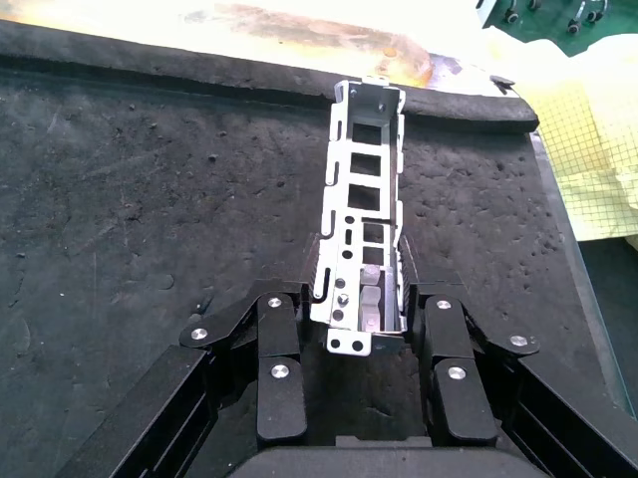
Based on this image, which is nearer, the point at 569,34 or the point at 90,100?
the point at 90,100

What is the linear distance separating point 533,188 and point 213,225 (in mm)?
171

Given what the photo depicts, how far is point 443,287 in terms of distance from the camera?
0.410 feet

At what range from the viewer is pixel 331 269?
0.470 ft

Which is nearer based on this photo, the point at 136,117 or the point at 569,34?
the point at 136,117

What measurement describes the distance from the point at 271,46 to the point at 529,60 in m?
0.288

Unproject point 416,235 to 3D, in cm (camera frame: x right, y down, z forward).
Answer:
(4.5, -0.2, 20.1)

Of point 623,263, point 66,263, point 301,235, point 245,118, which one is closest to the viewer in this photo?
point 66,263

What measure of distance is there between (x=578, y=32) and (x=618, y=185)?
2305 millimetres

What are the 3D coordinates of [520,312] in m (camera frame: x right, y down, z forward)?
(0.092, 0.033, 0.193)

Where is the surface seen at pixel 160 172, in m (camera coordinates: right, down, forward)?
(-0.068, -0.028, 0.190)

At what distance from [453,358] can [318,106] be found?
0.546 feet

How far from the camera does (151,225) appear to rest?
177mm

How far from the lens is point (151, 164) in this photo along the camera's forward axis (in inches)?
7.53

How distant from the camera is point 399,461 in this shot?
0.220 feet

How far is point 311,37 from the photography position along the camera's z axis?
0.250 meters

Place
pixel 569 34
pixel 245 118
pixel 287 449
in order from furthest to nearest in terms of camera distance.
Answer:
1. pixel 569 34
2. pixel 245 118
3. pixel 287 449

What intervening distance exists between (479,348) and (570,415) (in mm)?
27

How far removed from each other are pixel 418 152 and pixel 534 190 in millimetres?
69

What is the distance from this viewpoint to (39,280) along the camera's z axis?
0.158m

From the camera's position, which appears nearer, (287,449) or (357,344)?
(287,449)

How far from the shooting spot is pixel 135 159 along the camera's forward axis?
191 mm

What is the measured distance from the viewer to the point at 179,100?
212 millimetres
